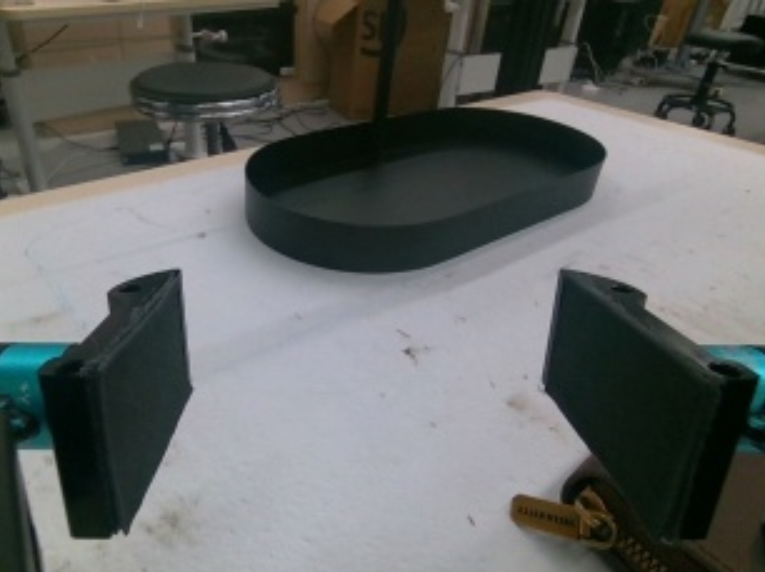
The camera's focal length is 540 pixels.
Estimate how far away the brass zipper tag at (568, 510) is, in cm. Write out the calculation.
Actual size ≈ 2.9 cm
Edges: (517, 495), (615, 525)
Size in the image = √((615 − 517)² + (525 − 495)²) = 102 px
Depth = focal length × actual size ÷ size in the image = 540 × 2.9 ÷ 102 = 15.4 cm
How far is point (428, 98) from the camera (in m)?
2.397
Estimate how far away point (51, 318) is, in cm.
25.9
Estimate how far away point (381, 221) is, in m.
0.361
